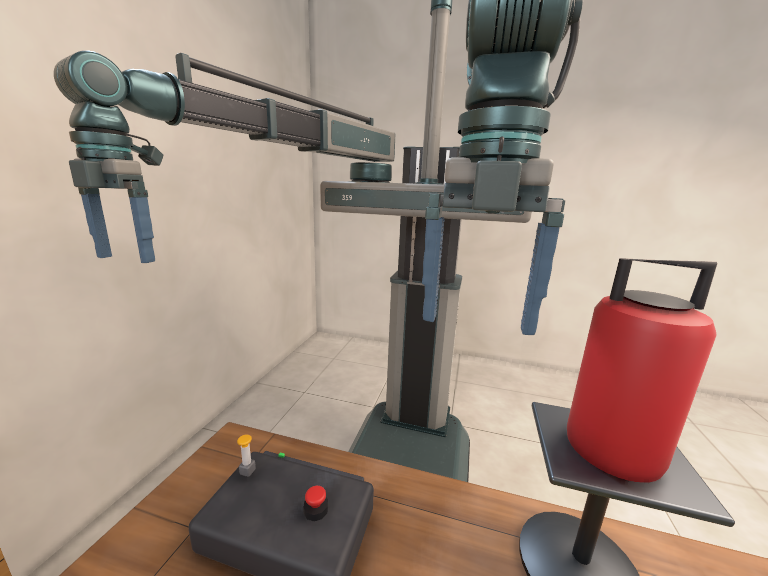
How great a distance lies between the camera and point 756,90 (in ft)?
5.72

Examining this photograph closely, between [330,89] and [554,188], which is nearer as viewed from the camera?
[554,188]

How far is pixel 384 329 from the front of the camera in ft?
8.96

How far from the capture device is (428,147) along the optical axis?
1.02 metres

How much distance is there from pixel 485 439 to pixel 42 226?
1.98 m

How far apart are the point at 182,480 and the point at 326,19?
271.4 cm

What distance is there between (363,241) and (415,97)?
105.5cm

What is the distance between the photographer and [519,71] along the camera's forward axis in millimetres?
232

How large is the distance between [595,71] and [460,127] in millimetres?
2311

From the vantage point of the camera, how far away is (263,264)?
6.782 ft

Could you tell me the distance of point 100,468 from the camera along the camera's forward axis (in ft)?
4.07

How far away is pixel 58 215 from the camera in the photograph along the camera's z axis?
1028mm

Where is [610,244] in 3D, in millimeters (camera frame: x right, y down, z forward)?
(1465, -281, 2119)

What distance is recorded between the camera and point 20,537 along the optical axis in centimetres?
102.7

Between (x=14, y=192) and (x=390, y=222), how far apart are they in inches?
75.13

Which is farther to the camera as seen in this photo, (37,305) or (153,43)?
(153,43)

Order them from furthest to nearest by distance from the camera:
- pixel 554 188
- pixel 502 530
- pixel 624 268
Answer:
pixel 554 188 > pixel 502 530 > pixel 624 268

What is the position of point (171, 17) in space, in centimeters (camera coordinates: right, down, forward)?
(-84.9, -108.1, 130.9)

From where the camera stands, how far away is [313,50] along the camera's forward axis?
229.4 centimetres

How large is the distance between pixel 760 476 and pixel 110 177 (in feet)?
8.65

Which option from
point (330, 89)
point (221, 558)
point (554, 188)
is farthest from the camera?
point (330, 89)

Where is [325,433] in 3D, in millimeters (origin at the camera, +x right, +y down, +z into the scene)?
(-306, 761, 1714)

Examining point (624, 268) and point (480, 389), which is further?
point (480, 389)
